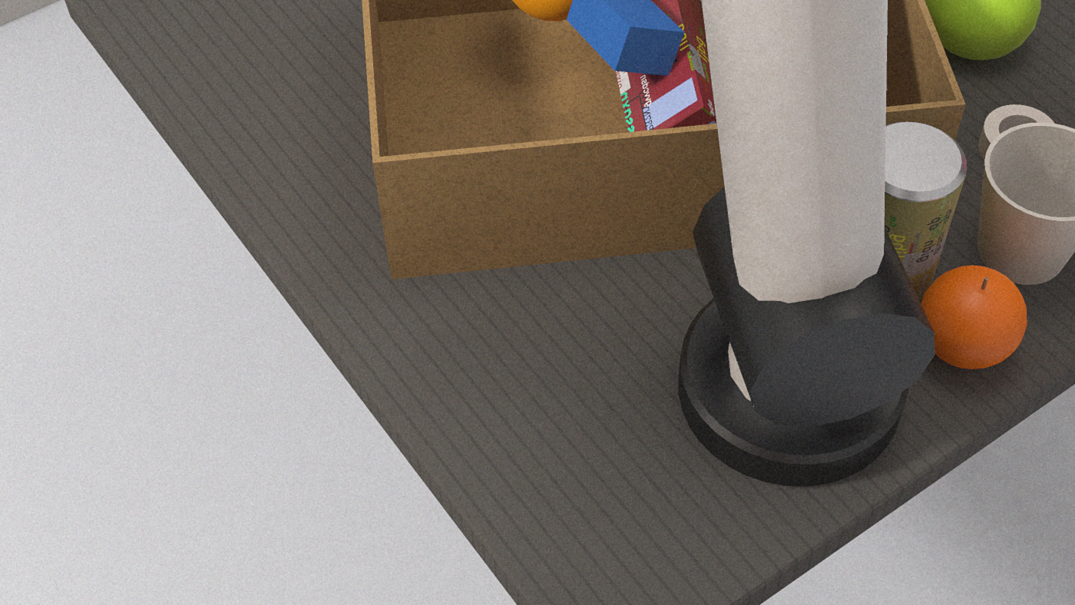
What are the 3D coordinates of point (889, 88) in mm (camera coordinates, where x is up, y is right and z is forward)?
(157, 259, 1104)

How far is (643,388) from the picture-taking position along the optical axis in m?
0.981

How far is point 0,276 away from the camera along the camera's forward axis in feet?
6.606

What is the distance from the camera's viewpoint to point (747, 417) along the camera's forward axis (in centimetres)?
92.5

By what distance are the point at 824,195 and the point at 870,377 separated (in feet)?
0.522

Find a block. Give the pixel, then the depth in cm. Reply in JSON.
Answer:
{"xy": [628, 34], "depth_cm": 97.9}

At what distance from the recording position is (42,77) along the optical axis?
2237 millimetres

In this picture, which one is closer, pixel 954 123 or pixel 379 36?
pixel 954 123

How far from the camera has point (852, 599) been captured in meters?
1.710

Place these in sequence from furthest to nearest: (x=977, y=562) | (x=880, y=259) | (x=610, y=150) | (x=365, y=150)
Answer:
(x=977, y=562)
(x=365, y=150)
(x=610, y=150)
(x=880, y=259)

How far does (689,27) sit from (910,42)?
0.510ft

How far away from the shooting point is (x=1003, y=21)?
3.602 ft

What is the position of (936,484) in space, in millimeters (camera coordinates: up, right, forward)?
(-218, 477, 1796)

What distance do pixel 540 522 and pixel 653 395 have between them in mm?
118

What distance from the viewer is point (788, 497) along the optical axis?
93.0 cm

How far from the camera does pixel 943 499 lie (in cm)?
178.4

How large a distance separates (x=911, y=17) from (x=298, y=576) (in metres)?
1.024
